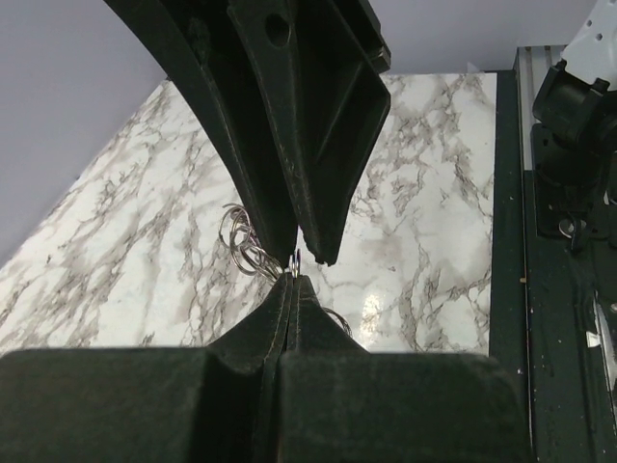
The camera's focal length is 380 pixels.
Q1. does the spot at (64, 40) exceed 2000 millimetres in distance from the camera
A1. Nope.

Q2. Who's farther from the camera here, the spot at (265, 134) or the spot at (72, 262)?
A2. The spot at (72, 262).

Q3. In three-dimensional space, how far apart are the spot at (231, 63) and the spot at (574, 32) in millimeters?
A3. 707 millimetres.

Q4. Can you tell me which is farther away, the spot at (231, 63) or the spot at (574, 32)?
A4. The spot at (574, 32).

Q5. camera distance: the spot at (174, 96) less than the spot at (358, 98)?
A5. Nope.

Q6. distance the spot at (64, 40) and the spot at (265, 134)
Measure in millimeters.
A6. 713 millimetres.

